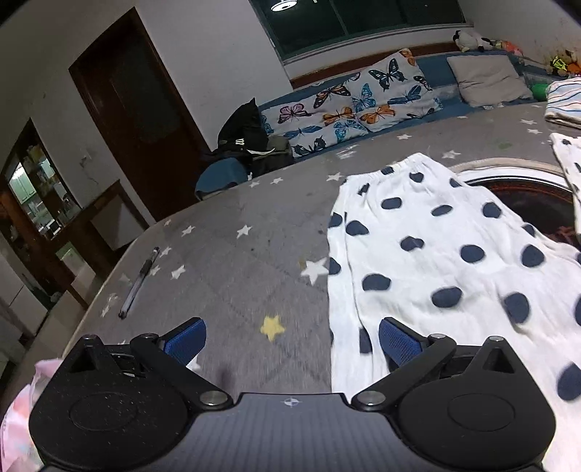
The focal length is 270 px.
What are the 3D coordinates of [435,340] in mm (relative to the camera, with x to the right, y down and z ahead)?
(56, 33, 90)

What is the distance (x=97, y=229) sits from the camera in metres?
2.420

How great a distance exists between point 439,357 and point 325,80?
2048mm

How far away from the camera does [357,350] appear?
0.143 metres

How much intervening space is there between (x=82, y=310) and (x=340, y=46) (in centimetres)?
360.8

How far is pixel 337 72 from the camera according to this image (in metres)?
1.754

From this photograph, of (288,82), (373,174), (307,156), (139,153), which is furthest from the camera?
(139,153)

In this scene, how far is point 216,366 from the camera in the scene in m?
0.177

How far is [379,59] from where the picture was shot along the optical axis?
1674 millimetres

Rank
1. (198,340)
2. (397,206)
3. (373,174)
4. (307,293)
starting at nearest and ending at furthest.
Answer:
(198,340) < (307,293) < (397,206) < (373,174)

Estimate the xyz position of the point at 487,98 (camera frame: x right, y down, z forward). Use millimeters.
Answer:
(1342, -1074, 1246)

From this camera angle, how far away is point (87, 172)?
80.56 inches

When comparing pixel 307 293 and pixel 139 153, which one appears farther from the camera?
pixel 139 153

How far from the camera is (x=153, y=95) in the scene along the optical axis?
5.897ft

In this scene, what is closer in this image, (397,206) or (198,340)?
(198,340)

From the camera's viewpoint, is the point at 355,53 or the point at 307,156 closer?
the point at 307,156

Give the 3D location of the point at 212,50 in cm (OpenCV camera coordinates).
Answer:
(-58.6, -150.6, 150.3)

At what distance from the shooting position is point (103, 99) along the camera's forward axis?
1710mm

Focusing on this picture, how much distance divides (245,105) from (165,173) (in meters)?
1.049

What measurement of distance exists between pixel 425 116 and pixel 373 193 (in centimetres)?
161.6

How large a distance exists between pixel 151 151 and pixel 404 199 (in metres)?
2.469

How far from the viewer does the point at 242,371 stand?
0.547 feet

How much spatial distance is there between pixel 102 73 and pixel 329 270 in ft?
9.414
